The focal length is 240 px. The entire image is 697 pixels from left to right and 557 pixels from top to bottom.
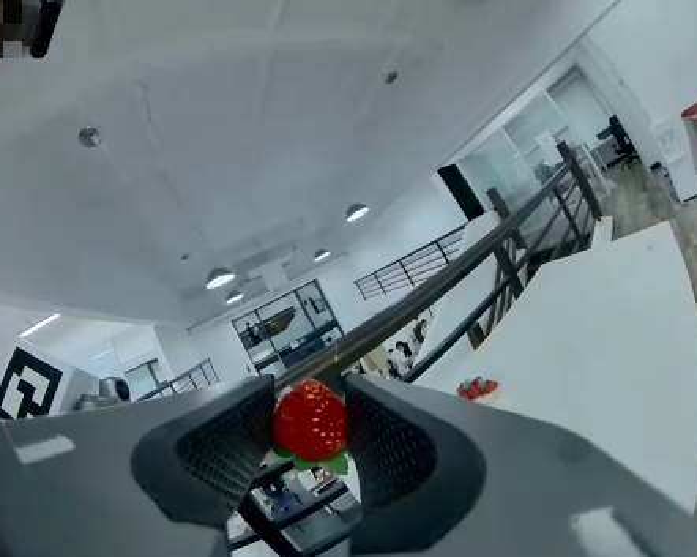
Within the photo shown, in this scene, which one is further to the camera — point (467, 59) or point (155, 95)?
point (467, 59)

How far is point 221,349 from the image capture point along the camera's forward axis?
697.6 centimetres

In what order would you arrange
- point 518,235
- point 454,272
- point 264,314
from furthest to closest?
point 264,314
point 518,235
point 454,272

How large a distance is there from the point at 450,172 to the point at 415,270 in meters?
2.535

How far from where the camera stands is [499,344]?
0.686 m

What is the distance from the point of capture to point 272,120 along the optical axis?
2.614 metres

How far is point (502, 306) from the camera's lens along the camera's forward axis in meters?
3.165

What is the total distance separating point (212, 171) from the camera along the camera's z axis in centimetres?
275.9

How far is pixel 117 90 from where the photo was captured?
1083 millimetres

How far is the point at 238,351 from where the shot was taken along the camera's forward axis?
720.9 centimetres

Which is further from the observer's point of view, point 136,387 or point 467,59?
point 136,387

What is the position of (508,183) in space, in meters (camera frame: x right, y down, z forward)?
(3.801, -2.122, 4.889)

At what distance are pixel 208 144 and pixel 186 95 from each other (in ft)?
2.478

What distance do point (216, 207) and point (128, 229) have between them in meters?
1.421

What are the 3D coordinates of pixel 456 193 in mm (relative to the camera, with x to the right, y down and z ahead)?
(2464, -1866, 5008)

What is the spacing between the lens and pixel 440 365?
265.5 centimetres

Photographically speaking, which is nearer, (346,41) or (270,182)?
(346,41)

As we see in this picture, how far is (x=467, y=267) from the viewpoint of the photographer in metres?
0.938

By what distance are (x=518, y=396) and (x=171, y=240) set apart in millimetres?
4458

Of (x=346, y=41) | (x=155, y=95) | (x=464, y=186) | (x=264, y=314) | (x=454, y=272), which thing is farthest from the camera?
(x=264, y=314)

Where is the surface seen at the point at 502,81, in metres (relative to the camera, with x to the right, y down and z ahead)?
(2.304, -2.719, 2.505)

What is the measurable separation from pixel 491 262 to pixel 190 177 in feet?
14.525

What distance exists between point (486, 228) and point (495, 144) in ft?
9.371
